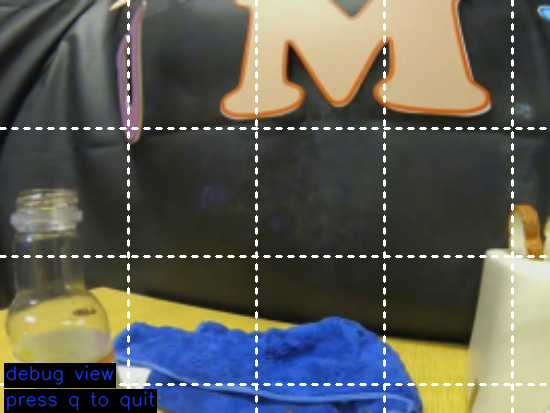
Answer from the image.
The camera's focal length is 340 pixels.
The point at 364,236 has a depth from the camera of forty-three centimetres.
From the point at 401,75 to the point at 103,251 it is seventy-one centimetres.
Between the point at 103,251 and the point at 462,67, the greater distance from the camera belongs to the point at 103,251.
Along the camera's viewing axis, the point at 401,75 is thirty-nine centimetres out.
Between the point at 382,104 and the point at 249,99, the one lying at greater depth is the point at 249,99.
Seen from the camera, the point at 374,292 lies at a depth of forty-three centimetres.
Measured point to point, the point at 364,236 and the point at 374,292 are nine centimetres apart.
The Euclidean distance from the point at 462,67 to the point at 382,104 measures thirteen centimetres.
